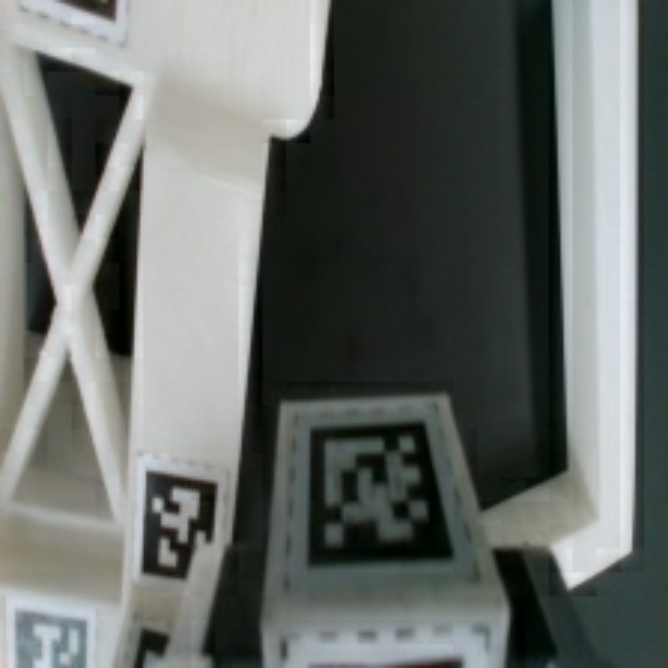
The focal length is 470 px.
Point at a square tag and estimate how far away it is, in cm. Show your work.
Location: (180, 505)
Opposite edges: (135, 520), (225, 520)
Size in the image = 225 − 135 = 90 px
Real size ≈ 2.6 cm
Distance = focal length × real size / size in the image = 470 × 2.6 / 90 = 13.6 cm
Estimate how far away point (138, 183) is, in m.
0.213
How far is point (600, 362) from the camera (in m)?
0.234
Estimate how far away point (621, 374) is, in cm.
23.5
